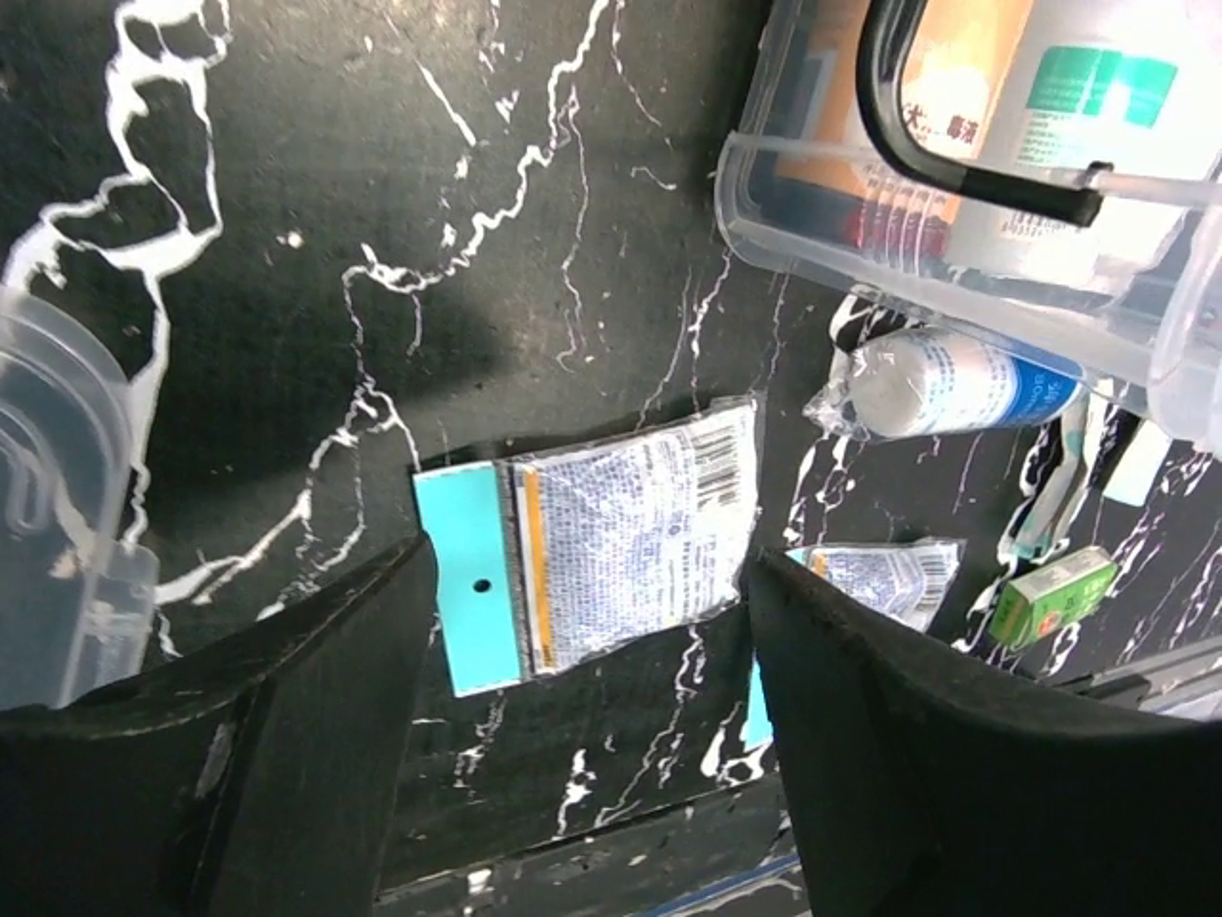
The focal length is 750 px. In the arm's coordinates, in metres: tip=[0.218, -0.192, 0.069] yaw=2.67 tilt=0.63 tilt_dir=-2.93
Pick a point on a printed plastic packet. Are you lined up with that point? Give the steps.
Printed plastic packet: pixel (631, 535)
Going straight down, the gripper lands at: (493, 458)
Gap right in the image ~ 0.035 m
Gap up in the image ~ -0.028 m
Image right, in the arm's axes = (cos(yaw), sin(yaw)) = (cos(2.67), sin(2.67)) = (-0.891, 0.454)
Image up, in the arm's axes = (-sin(yaw), cos(yaw)) = (-0.454, -0.891)
Move = gap right * image right + gap up * image up = 0.035 * (-0.891, 0.454) + (-0.028) * (-0.454, -0.891) = (-0.018, 0.041) m
Goal = tip + move = (0.218, -0.192) + (-0.018, 0.041) = (0.200, -0.151) m
Distance to move = sqrt((-0.018)**2 + 0.041**2) = 0.045 m
Lined up (within 0.02 m)? 0.045 >= 0.02, so no
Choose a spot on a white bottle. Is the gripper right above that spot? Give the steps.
White bottle: pixel (1114, 81)
Going straight down, the gripper lands at: (493, 458)
Gap right in the image ~ 0.146 m
Gap up in the image ~ 0.085 m
Image right, in the arm's axes = (cos(yaw), sin(yaw)) = (cos(2.67), sin(2.67)) = (-0.891, 0.454)
Image up, in the arm's axes = (-sin(yaw), cos(yaw)) = (-0.454, -0.891)
Move = gap right * image right + gap up * image up = 0.146 * (-0.891, 0.454) + 0.085 * (-0.454, -0.891) = (-0.169, -0.009) m
Goal = tip + move = (0.218, -0.192) + (-0.169, -0.009) = (0.049, -0.201) m
Distance to move = sqrt((-0.169)**2 + (-0.009)**2) = 0.169 m
Lined up (within 0.02 m)? 0.169 >= 0.02, so no
